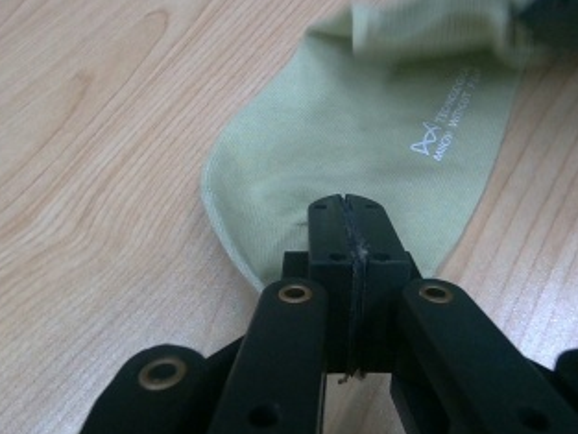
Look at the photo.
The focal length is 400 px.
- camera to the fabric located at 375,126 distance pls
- 0.131 metres from the camera.
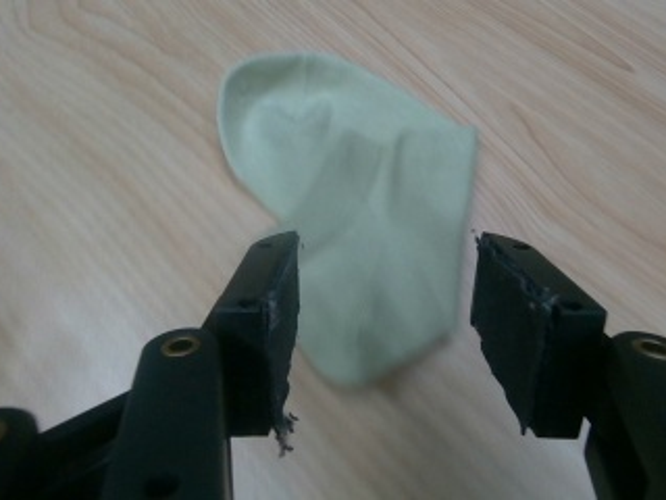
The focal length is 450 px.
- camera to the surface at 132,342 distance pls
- 0.162 metres from the camera.
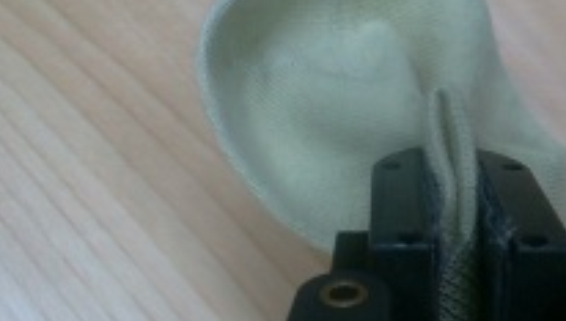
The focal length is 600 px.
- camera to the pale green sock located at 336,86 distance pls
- 0.110 metres from the camera.
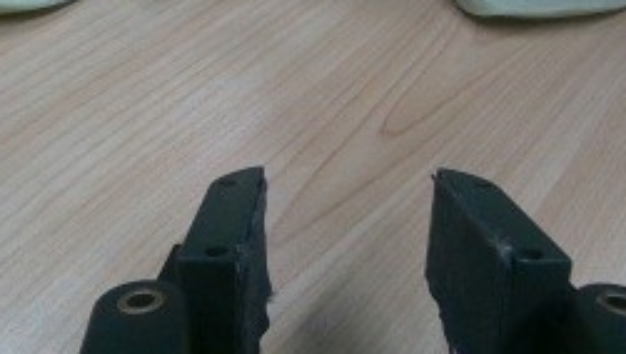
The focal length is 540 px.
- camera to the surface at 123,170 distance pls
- 0.146 metres from the camera.
